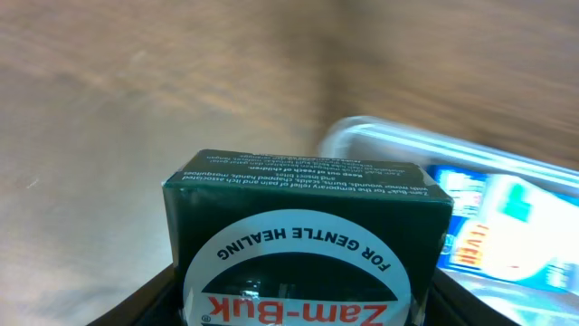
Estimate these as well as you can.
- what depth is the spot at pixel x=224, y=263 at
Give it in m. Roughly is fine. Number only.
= 0.07
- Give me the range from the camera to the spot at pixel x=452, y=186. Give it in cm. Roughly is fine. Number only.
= 28
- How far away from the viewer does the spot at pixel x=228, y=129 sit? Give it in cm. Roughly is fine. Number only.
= 29
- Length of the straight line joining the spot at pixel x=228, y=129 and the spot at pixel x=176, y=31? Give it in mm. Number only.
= 104
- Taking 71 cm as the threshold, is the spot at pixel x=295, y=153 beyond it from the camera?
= No
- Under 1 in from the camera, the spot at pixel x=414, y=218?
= No
